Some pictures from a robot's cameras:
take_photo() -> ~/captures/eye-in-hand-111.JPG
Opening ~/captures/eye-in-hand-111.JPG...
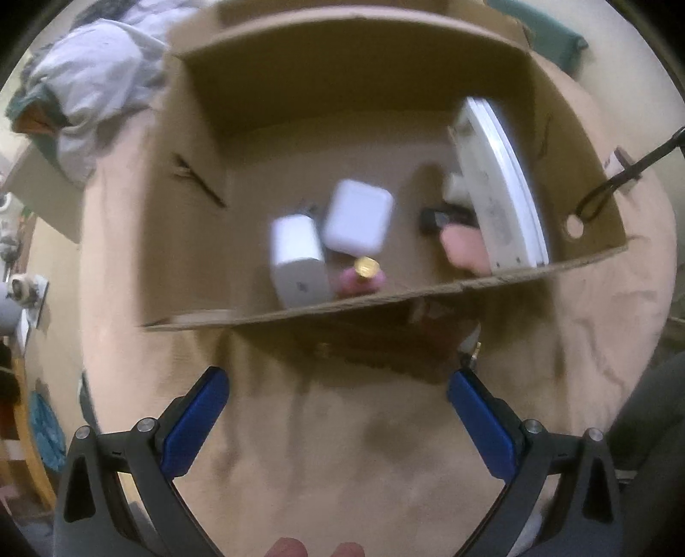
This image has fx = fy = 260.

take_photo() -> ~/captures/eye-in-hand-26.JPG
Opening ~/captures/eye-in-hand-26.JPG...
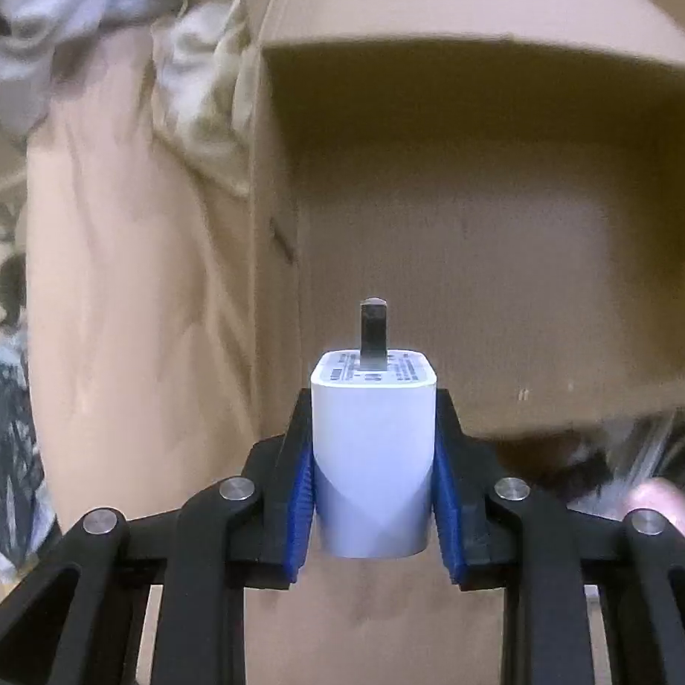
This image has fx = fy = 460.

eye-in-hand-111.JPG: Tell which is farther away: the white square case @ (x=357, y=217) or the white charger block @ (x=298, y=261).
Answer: It's the white square case.
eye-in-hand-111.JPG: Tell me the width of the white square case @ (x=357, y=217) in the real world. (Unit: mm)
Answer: Best guess: 42 mm.
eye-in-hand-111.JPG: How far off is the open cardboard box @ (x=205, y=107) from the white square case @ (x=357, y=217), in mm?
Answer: 150 mm or so.
